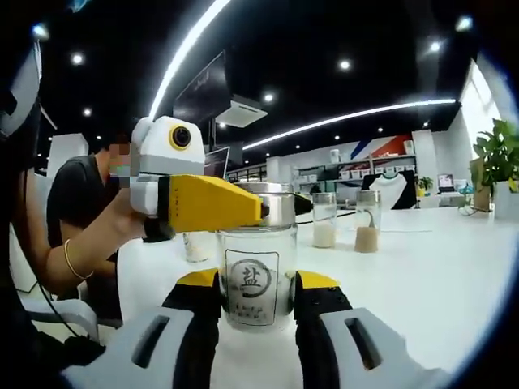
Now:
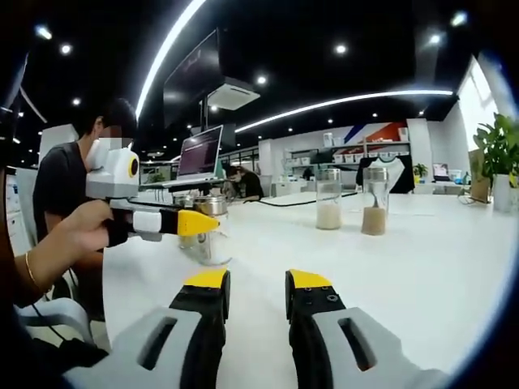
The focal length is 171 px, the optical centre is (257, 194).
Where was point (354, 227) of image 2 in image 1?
[348, 245]
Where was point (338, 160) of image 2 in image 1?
[345, 177]
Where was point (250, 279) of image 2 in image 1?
hidden
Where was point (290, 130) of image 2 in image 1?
[298, 147]
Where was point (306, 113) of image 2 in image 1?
[312, 130]
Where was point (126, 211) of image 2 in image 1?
moved
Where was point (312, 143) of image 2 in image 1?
[319, 159]
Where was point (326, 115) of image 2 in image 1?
[332, 131]
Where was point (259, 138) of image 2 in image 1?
[267, 155]
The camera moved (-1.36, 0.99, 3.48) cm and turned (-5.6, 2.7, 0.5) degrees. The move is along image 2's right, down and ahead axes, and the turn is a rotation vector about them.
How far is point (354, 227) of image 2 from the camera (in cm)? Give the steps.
Match in image 1: (348, 245)
Lens distortion: too large to triangulate
Depth ≈ 32.0 cm
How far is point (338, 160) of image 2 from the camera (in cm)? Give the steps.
Match in image 1: (345, 177)
Lens distortion: too large to triangulate
Depth ≈ 489.1 cm
